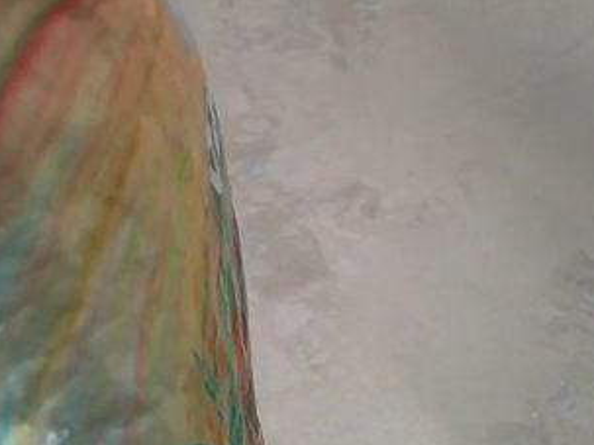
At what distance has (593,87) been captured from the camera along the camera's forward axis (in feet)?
1.45

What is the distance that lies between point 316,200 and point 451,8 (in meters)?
0.18

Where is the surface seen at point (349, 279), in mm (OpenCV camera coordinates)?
(25, 28, 386)

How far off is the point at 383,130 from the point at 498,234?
107mm

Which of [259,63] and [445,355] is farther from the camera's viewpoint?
[259,63]

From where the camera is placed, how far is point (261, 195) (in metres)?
0.45

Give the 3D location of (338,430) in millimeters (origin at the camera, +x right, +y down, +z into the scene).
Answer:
(17, 89, 330)

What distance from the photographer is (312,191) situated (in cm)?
43.8

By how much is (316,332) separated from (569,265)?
0.12 m

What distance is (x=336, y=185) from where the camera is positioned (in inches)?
17.22

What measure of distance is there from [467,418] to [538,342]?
0.153 ft

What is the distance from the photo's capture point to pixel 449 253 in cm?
38.2

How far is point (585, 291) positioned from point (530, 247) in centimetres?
3.4

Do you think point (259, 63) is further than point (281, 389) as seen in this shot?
Yes

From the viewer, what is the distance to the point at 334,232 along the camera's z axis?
0.41 m

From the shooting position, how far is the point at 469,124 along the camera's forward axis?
1.456 ft

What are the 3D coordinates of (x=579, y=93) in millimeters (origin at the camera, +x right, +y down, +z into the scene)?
(152, -70, 439)

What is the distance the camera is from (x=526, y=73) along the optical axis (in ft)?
1.52

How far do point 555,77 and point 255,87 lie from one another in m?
0.19

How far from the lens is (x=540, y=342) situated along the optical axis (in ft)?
1.11
